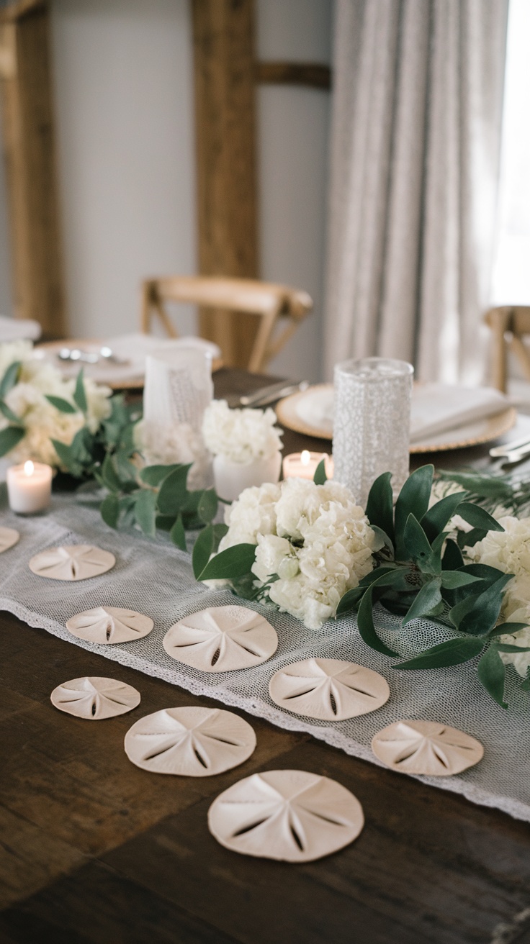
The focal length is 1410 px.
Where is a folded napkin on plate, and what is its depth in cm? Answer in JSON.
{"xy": [451, 408], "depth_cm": 192.6}
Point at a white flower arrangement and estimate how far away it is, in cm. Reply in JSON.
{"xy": [302, 545], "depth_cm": 138.2}
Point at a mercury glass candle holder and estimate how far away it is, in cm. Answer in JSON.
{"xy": [371, 423], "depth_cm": 147.4}
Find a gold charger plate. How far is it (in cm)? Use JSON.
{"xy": [458, 442], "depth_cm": 183.6}
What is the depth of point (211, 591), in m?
1.463
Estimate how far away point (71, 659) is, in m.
1.349
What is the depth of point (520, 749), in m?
1.227
